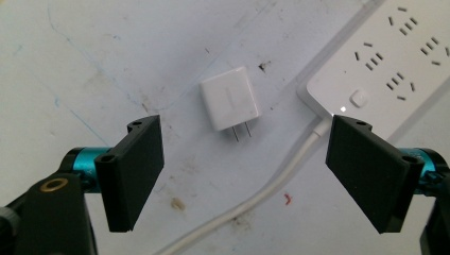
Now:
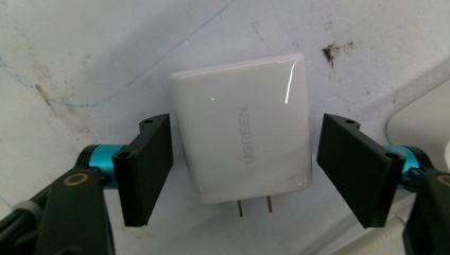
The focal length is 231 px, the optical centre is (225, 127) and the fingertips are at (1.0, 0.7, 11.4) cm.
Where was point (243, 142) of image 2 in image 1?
[229, 100]
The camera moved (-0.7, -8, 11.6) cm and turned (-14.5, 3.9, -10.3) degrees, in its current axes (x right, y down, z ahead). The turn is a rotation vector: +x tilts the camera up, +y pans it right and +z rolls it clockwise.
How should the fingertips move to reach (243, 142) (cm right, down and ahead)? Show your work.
Same point in image 1: (229, 100)
Lens distortion: small
Without the rotation = (229, 100) rotated by (14.5, -3.9, 10.3) degrees = (224, 38)
Disparity in y = 38 − 142 = -104 px
Pixels from centre = 38 − 127 = -89 px
Depth = (focal length × move down − pixels from centre × move ahead) / disparity = (231 × (-8) − (-89) × 11.6) / (-104) = (-1848 − (-1032.4)) / (-104) = -815.6 / (-104) = 7.8 cm
Right of the camera = (x − centre x) × depth / focal length = (243 − 225) × 7.8 / 231 = 0.6 cm
Down from the camera = (y − centre y) × depth / focal length = (142 − 127) × 7.8 / 231 = 0.5 cm
From the fingertips = (right, down, depth) − fingertips = (0.6, 0.5, 7.8) − (1.0, 0.7, 11.4) = (-0.4, -0.2, -3.6) cm
Between the fingers? maybe
